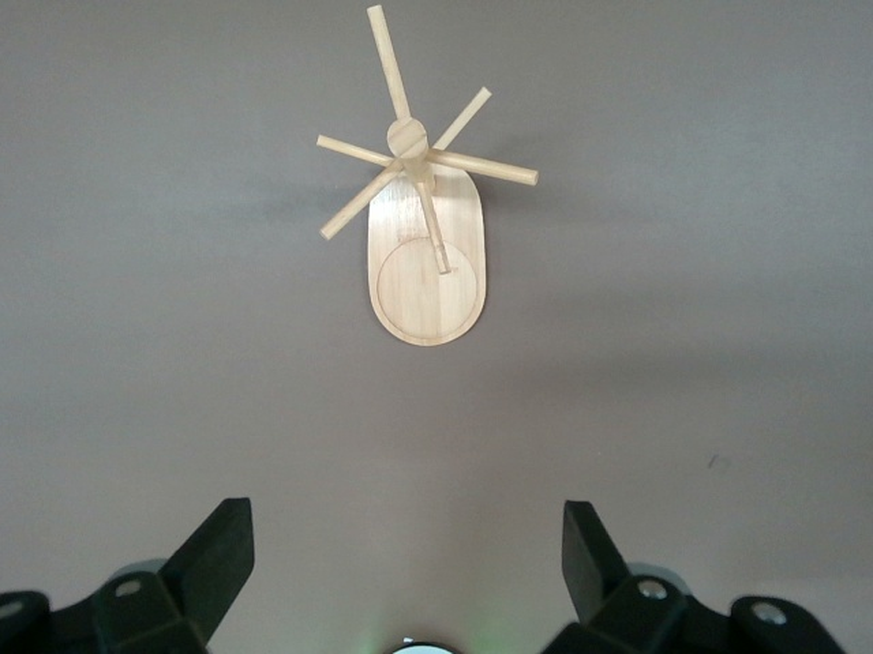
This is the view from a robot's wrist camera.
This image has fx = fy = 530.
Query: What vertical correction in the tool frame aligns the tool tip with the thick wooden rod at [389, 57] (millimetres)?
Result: up by 233mm
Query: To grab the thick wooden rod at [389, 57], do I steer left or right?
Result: left
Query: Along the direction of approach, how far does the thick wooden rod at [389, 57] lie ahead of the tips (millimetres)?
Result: 217mm
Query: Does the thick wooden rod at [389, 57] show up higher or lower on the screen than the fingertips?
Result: higher
